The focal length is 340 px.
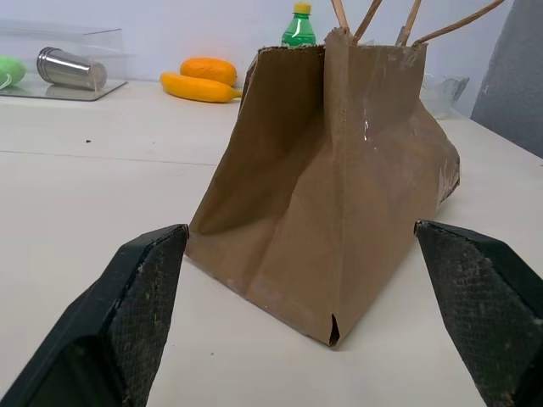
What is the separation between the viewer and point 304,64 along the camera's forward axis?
0.145 meters

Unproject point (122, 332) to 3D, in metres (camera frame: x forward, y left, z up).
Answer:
(0.062, 0.027, -0.024)

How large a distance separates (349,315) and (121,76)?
2.295 ft

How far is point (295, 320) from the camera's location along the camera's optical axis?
0.170 metres

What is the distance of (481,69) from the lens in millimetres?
701

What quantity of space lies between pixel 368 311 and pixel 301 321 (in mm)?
41

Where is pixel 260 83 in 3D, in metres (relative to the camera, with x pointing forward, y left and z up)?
(0.143, 0.002, 0.052)

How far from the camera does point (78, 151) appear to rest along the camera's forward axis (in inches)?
13.88

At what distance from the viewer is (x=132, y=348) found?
0.065m

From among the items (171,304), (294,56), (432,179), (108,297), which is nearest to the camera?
(108,297)

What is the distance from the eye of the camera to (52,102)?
50.6 centimetres

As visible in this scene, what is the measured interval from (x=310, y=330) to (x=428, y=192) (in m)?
0.131

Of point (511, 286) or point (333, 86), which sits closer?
point (511, 286)

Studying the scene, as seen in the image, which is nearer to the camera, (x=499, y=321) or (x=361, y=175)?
(x=499, y=321)

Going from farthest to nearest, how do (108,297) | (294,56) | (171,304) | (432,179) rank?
(432,179)
(294,56)
(171,304)
(108,297)

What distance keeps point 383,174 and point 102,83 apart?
569mm

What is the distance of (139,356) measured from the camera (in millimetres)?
68

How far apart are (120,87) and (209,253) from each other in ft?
1.779

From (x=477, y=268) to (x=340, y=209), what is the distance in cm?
7.9

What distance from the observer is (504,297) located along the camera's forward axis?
0.065 metres

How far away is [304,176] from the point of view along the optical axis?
164 millimetres

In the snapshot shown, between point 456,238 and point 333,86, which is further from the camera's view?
point 333,86

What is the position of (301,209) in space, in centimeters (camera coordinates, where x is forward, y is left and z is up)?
(16.8, -1.8, -0.2)
